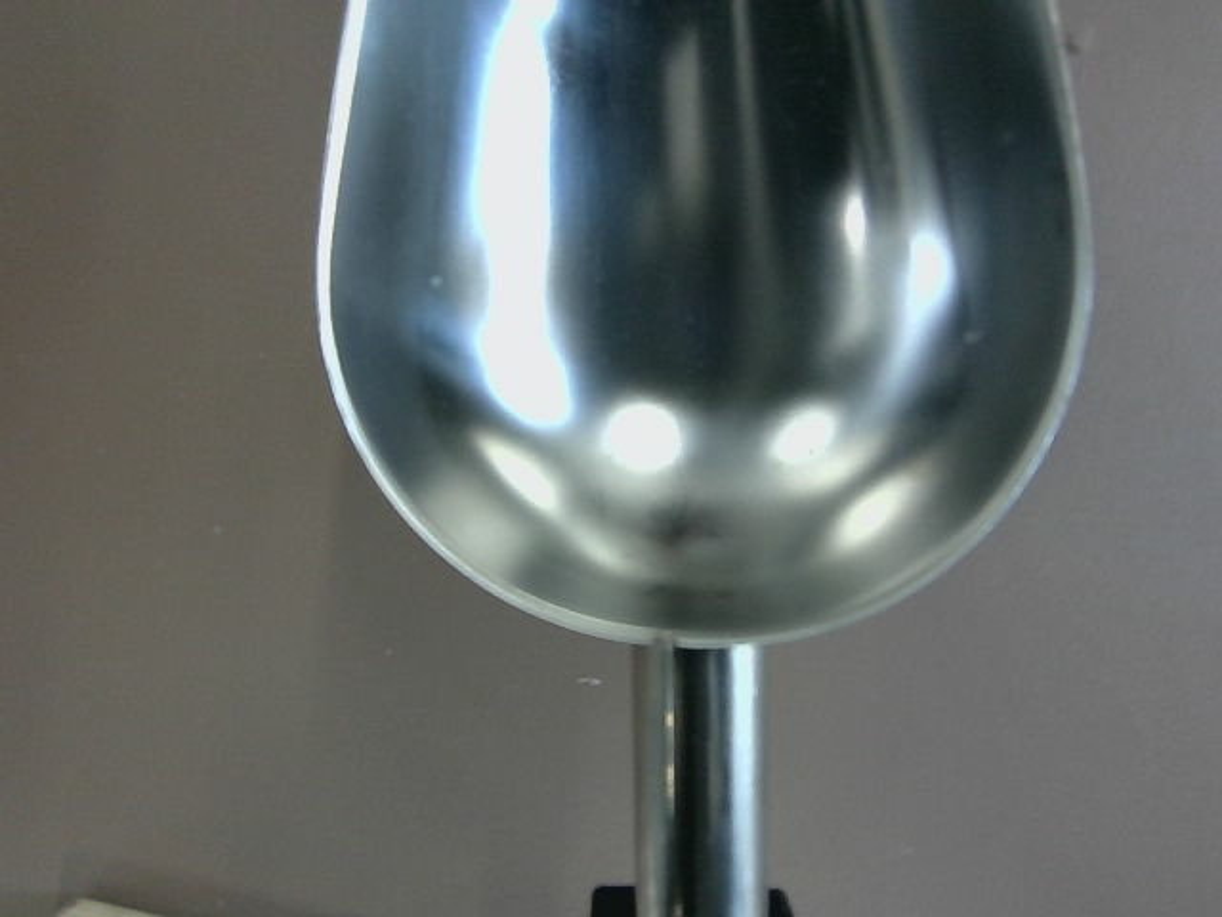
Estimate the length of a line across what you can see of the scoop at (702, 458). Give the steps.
Real size: about 8.8 cm
Opposite edges: (363, 458), (1039, 458)
Apparent size = 1039 - 363 = 676 px
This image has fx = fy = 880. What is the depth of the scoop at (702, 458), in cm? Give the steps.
Distance from the camera = focal length * real size / apparent size = 880 * 8.8 / 676 = 11.5 cm
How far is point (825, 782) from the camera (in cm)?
23.1
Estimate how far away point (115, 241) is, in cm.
22.0
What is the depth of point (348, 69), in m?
0.119
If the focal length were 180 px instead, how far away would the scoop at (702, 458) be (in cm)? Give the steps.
Distance from the camera = focal length * real size / apparent size = 180 * 8.8 / 676 = 2.3 cm
